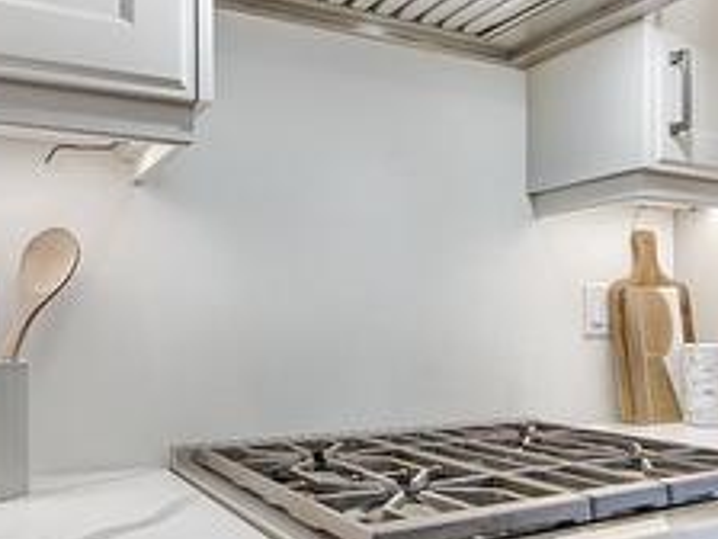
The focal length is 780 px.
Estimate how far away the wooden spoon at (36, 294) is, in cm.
110.2
